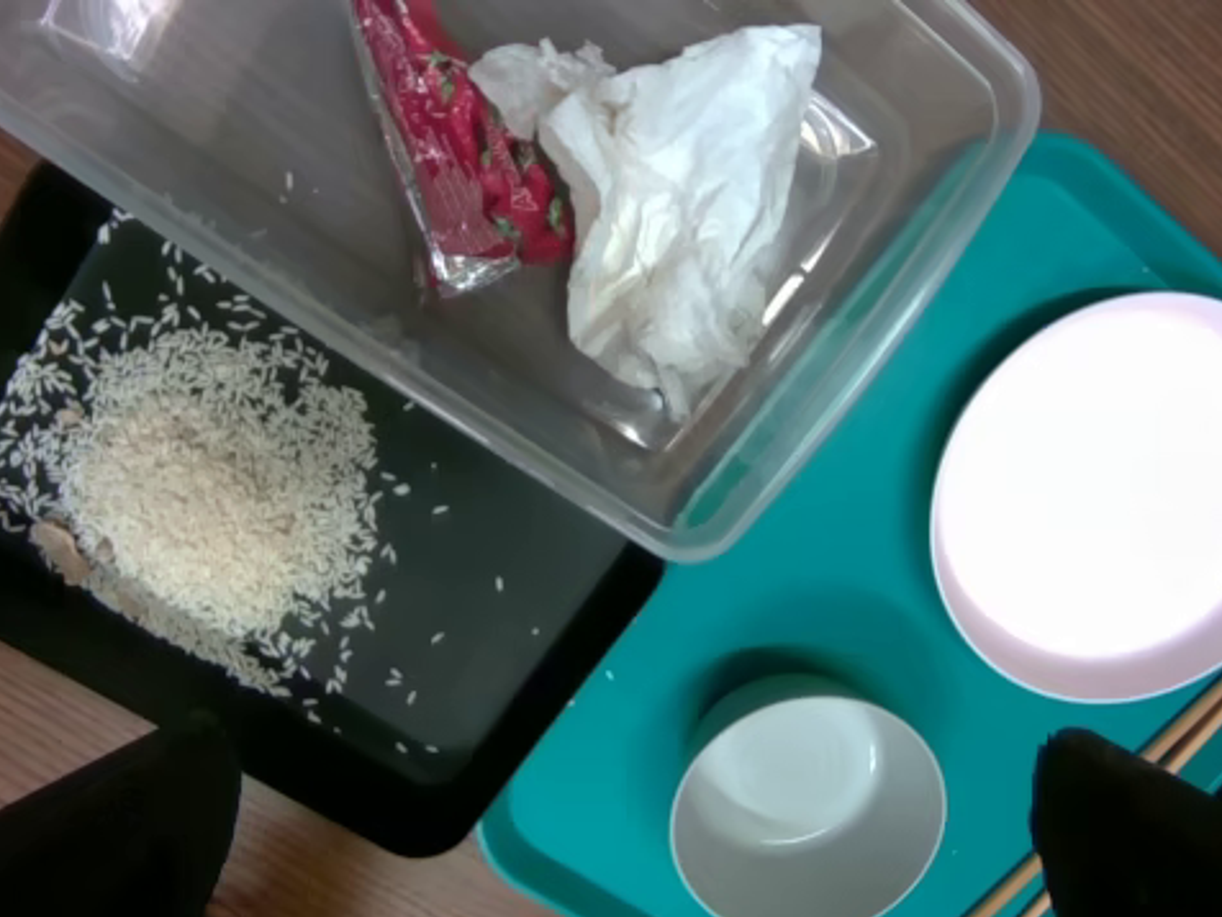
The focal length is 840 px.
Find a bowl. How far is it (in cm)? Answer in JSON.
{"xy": [809, 794], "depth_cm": 40.7}
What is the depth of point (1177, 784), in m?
0.076
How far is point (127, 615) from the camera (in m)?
0.366
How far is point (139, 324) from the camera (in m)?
0.338
